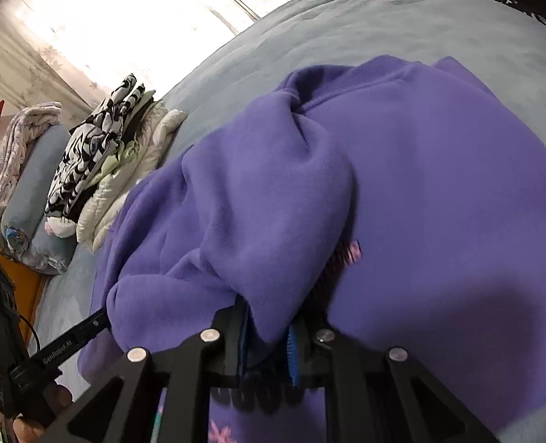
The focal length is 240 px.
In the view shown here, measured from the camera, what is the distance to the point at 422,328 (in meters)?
0.08

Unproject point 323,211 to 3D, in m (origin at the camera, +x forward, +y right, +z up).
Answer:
(0.101, 0.021, 0.004)

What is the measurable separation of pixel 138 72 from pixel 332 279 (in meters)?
1.44

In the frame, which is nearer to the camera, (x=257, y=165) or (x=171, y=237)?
(x=257, y=165)

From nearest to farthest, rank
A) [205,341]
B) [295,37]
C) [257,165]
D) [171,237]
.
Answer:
1. [205,341]
2. [257,165]
3. [171,237]
4. [295,37]

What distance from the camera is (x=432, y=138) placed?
11.1cm

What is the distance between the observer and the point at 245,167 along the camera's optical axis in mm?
138

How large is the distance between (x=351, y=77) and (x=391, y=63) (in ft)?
0.13

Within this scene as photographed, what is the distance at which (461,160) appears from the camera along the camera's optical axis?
0.317 feet

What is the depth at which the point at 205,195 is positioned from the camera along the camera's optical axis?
143 mm

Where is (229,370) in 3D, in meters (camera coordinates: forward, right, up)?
(0.065, -0.013, -0.047)

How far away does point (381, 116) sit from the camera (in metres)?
0.13

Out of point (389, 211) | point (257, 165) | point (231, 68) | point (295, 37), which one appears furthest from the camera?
point (231, 68)

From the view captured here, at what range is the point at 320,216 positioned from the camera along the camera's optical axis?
100 mm

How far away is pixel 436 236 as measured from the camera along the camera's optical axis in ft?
0.29

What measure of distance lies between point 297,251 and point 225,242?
37mm

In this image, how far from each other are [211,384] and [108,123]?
435 millimetres

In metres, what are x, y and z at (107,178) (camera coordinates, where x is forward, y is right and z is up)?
(0.347, -0.289, 0.077)

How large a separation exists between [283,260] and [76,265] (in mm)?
777

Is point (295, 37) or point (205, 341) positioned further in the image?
point (295, 37)

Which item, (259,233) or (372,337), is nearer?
(372,337)

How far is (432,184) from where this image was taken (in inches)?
3.97

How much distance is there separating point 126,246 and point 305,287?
0.597 ft
